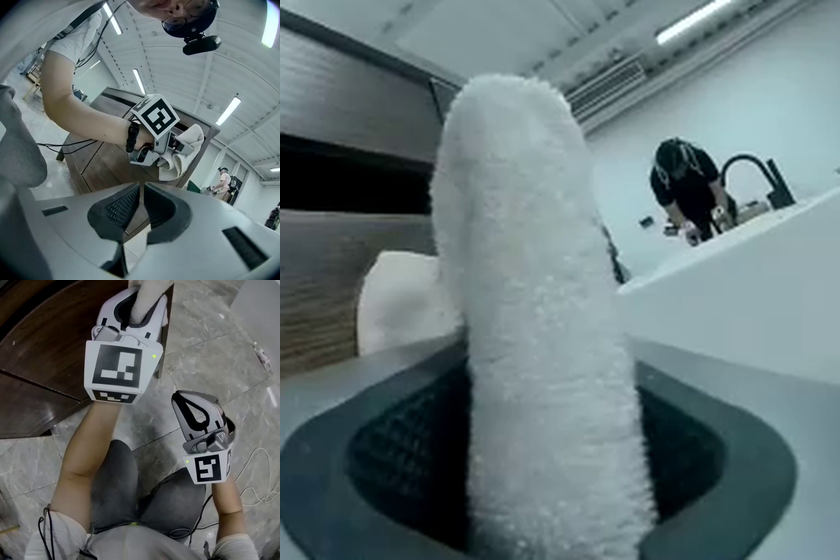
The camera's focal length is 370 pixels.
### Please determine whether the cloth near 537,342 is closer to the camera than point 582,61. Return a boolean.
true

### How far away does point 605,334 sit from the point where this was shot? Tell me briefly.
Estimated at 0.082 m.

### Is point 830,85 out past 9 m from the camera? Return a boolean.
false

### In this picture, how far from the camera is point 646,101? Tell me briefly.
About 4.780 m.

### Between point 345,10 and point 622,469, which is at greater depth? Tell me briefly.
Probably point 345,10.

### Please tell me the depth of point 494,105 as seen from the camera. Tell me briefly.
About 0.070 m.

